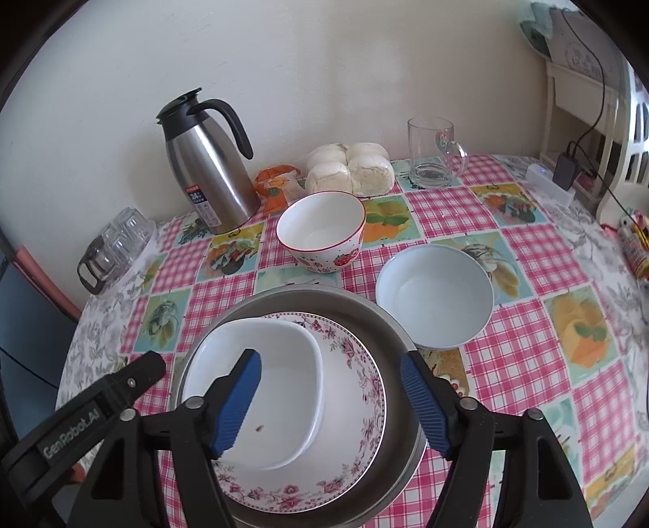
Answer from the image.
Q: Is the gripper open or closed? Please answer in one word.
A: Open
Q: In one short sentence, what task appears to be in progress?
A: The gripper appears to be handling or stacking dishes in a large metal basin.
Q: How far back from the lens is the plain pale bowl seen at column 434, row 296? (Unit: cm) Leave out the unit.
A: 24.0
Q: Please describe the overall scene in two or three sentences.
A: A table with a pink and white checked, fruit-patterned cloth stands against a pale wall and holds various pieces of tableware. A metal flask, drinking glasses, white bowls and packaged round white items are arranged on it. In the foreground, a black gripper with blue pads reaches over a metal basin containing dishes.
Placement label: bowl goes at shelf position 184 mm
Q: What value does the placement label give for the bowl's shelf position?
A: 184 mm
